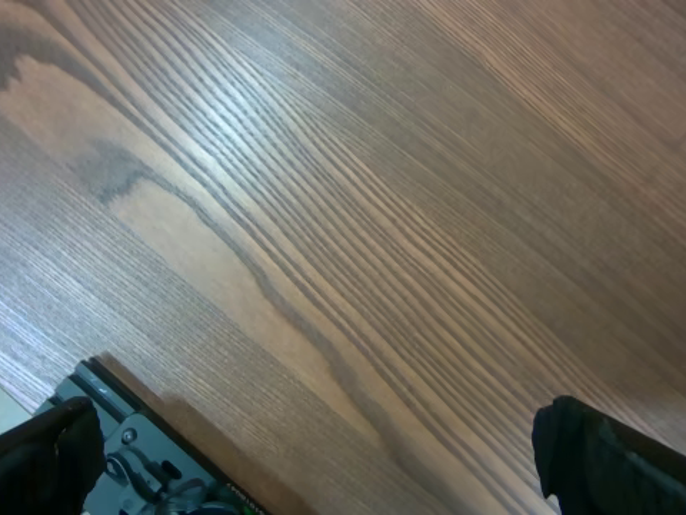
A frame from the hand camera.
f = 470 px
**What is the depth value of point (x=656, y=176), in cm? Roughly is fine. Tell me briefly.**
The camera is 37 centimeters from point (x=656, y=176).

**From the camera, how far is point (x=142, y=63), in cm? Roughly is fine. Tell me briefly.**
34 centimeters.

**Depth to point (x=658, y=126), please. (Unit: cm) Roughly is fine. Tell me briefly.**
Around 37 centimeters.

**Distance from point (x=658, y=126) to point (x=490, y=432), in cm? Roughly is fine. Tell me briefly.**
I'd say 27 centimeters.

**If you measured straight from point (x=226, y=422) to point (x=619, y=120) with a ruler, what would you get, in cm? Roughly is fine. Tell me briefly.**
Best guess: 38 centimeters.

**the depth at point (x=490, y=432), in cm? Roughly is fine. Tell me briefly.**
It's 34 centimeters away.

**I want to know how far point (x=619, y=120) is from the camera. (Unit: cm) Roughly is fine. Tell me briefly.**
It's roughly 37 centimeters from the lens.

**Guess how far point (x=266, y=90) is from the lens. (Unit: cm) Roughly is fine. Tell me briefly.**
35 centimeters or so.

